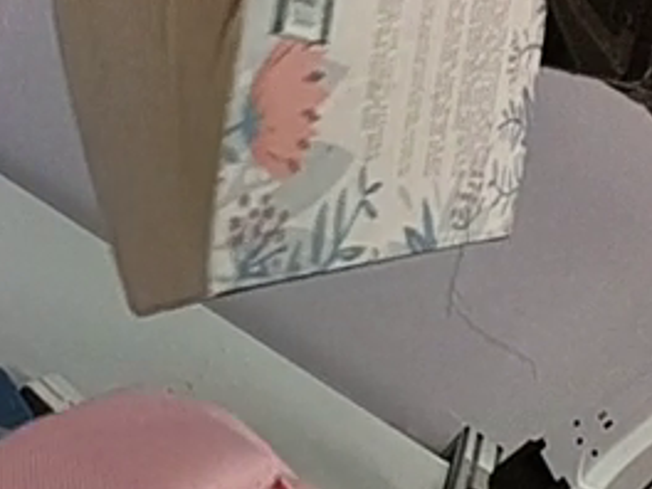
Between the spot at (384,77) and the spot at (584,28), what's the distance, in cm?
About 15.2 cm.

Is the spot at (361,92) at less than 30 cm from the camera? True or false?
True.

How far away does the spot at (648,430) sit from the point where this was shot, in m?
About 0.668 m.

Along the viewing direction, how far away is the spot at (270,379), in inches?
About 35.1 in.

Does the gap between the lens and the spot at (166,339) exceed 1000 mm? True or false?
False.

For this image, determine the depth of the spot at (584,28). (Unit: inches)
About 12.7 in.

